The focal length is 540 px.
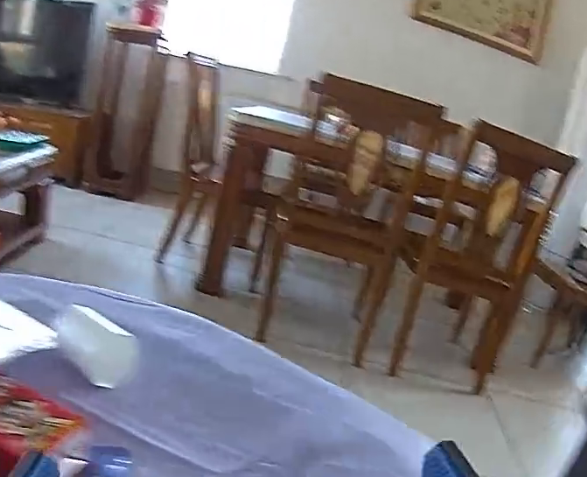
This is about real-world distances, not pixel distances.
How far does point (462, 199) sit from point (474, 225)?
0.110 m

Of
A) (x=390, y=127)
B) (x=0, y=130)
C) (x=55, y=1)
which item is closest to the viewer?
(x=390, y=127)

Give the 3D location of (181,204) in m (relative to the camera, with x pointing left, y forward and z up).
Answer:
(0.504, 2.419, 0.160)

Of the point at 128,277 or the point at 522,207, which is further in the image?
the point at 128,277

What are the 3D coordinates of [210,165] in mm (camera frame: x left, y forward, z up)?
(391, 2554, 351)

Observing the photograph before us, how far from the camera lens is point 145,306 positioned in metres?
0.449

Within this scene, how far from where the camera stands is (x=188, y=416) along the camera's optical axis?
0.331 m

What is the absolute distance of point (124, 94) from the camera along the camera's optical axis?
341.2cm

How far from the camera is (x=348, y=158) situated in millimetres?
1826

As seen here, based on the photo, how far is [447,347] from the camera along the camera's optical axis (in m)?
2.413

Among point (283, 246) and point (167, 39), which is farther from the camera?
point (167, 39)

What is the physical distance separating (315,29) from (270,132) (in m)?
1.856

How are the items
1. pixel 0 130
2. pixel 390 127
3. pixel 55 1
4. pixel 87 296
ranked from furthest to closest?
pixel 55 1, pixel 0 130, pixel 390 127, pixel 87 296

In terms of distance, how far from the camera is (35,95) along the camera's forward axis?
332.4 centimetres

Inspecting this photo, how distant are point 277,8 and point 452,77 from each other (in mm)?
1282

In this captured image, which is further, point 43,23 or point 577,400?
point 43,23

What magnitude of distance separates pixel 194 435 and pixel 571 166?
1.786 meters

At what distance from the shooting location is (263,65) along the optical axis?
362.5 cm

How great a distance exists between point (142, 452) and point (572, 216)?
3.661 m

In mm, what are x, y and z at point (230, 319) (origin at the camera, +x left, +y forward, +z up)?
(249, 2114, -321)

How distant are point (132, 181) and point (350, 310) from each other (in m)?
1.676

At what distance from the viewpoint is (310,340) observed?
2125mm

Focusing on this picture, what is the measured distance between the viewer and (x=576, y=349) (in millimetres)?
2864
